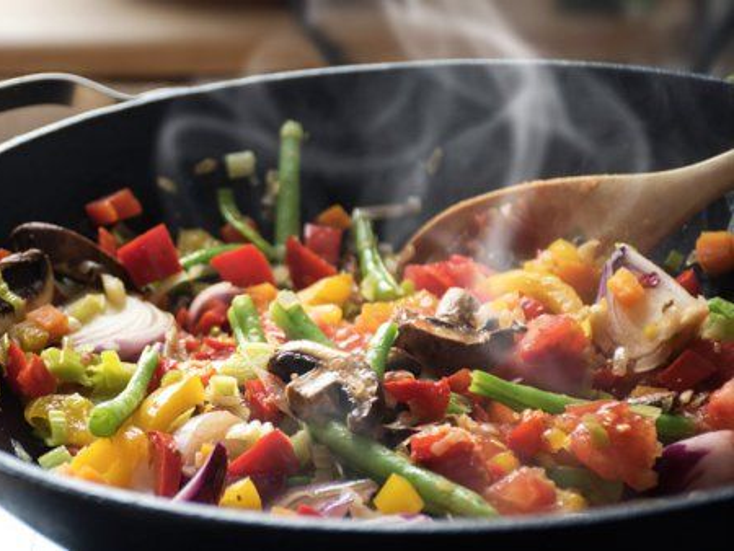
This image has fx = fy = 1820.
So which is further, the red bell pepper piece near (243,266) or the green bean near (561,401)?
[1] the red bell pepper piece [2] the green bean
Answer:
1
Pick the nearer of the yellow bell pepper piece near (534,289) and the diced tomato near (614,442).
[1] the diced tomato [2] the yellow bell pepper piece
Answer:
1
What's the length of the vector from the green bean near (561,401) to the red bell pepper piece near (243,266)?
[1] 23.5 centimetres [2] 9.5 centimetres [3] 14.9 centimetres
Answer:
3
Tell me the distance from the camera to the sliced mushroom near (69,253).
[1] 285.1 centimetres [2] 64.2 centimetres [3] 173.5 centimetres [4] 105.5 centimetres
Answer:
2
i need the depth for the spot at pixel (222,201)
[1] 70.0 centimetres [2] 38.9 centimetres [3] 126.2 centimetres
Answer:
1
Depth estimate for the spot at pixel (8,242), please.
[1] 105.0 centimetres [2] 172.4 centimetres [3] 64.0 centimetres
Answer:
3
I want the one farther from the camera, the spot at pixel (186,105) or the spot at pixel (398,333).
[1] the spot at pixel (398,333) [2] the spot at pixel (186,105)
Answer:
2
